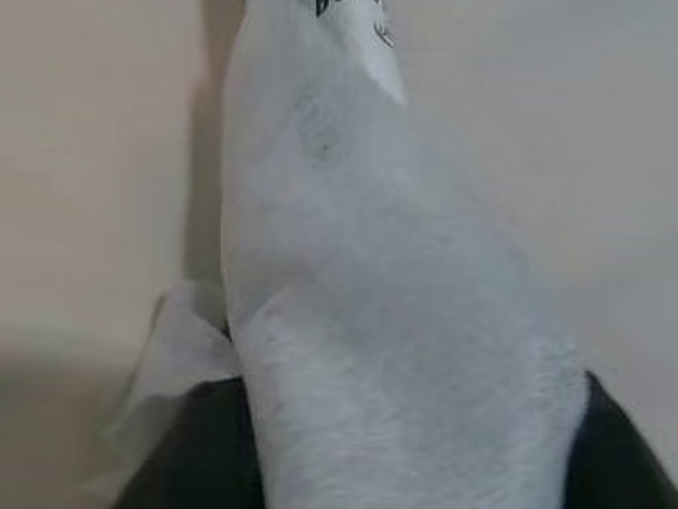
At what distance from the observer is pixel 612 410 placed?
0.07 metres

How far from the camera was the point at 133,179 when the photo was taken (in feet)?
0.36

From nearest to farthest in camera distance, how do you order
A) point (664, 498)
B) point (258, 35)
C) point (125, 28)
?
point (664, 498), point (258, 35), point (125, 28)

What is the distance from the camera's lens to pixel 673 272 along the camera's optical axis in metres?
0.11

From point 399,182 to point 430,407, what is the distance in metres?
0.03

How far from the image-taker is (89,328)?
97mm

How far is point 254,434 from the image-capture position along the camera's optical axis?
0.07 m

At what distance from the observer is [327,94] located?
89 mm

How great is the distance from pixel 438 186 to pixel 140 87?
0.193ft

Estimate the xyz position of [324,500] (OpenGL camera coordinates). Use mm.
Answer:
(-1, -21, -65)

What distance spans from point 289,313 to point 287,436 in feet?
0.04

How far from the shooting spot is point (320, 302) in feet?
0.25

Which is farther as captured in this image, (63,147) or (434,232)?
(63,147)

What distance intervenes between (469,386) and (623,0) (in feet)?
0.31

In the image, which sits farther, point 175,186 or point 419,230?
point 175,186

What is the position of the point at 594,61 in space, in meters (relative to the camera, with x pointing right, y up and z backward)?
(0.042, 0.032, -0.128)

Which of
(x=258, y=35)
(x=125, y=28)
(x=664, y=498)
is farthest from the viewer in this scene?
(x=125, y=28)

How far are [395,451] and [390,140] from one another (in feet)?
0.11

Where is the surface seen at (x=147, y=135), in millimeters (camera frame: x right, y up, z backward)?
(-29, 18, -113)

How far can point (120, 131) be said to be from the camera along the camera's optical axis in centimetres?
11.2

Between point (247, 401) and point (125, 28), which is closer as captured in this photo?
point (247, 401)

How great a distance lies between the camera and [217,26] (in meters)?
0.12
